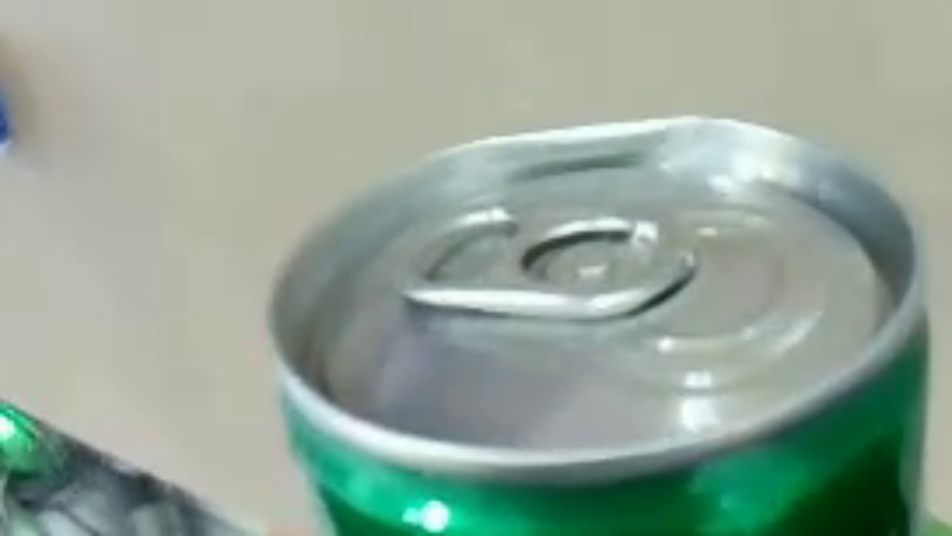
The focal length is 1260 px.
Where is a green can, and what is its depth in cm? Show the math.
Pixel: (607, 369)
Edge pixels: (331, 519), (917, 472)
Span in pixels = sqrt((917 - 331)^2 + (519 - 472)^2) = 588 px
Physical span: about 4.6 cm
Distance from the camera = focal length * physical span / span in pixels = 1260 * 4.6 / 588 = 9.9 cm
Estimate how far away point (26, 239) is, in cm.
45.4
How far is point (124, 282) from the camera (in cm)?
41.1
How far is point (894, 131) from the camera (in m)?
0.217
